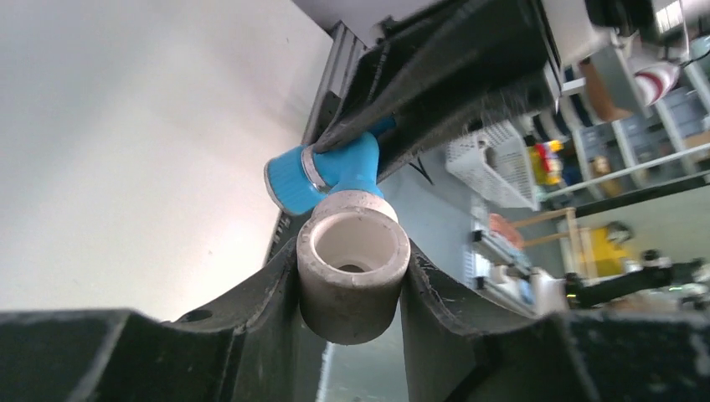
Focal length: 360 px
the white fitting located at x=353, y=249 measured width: 3.4 centimeters
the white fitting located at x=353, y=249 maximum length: 5.6 centimeters
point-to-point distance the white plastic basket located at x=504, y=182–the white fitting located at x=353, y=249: 84.9 centimeters
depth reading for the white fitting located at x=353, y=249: 13.0 centimeters
